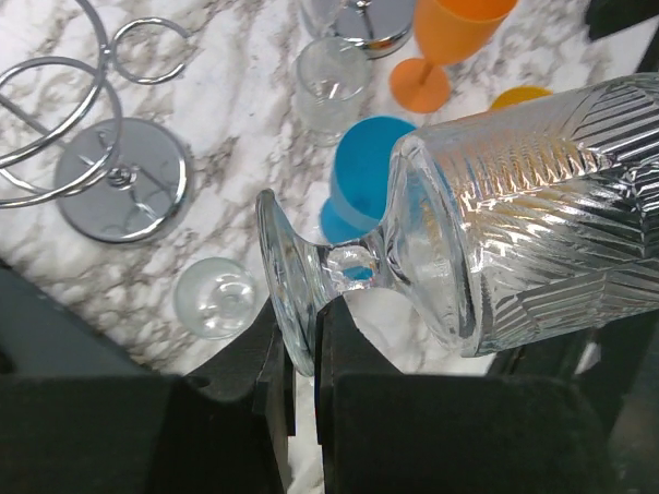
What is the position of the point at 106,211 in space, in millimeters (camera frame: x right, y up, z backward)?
(-234, 38, -447)

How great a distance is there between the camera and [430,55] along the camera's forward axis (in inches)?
16.75

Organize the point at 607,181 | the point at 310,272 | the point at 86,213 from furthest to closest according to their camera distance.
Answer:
the point at 86,213
the point at 310,272
the point at 607,181

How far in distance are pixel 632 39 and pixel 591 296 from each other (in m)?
0.645

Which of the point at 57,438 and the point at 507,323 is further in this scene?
the point at 507,323

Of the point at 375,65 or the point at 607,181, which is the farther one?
the point at 375,65

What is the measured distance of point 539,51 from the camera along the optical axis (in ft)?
1.807

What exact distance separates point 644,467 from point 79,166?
68.9cm

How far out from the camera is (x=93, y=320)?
445 mm

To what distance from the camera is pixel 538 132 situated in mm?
103

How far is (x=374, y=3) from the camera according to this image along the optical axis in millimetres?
524

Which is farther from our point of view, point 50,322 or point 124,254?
point 124,254

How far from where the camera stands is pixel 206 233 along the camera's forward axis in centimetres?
47.2

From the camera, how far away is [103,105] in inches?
19.34

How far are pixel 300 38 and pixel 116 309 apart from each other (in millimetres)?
383

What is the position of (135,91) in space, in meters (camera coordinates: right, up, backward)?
(-0.227, 0.183, -0.497)

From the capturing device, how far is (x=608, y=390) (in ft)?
1.547

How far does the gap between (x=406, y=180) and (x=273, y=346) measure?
56mm

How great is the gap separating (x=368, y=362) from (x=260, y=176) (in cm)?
42.8

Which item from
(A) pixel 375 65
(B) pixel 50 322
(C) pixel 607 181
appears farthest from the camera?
(A) pixel 375 65

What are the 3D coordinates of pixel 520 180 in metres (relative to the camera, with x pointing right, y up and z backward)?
(0.044, 0.015, -0.097)

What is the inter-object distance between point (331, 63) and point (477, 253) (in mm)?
365

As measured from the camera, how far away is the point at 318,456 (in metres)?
0.056
